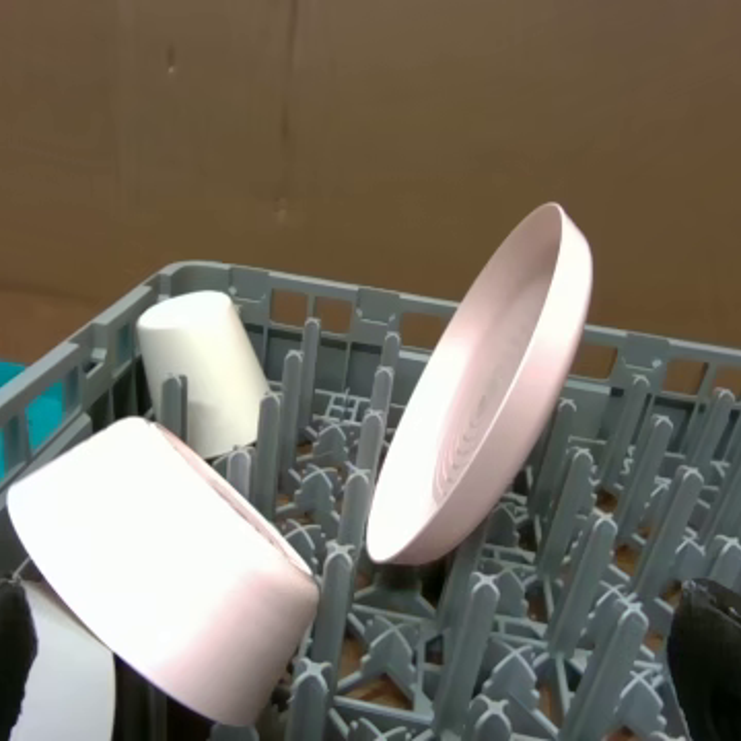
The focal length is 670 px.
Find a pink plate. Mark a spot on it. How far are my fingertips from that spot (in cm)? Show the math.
Where the fingertips would meet: pixel (347, 612), depth ~ 9.5 cm
Pink plate: pixel (503, 357), depth ~ 35.4 cm
Ahead = object depth - fingertip depth = 35.4 - 9.5 = 25.9 cm
Right of the fingertips ~ 8.2 cm
Down from the fingertips ~ -4.0 cm
Distance = sqrt(ahead**2 + right**2 + down**2) = sqrt(25.9**2 + 8.2**2 + (-4.0)**2) = 27.5 cm
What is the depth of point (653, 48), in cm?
49.4
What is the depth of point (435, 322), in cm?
48.2
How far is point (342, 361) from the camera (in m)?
0.49
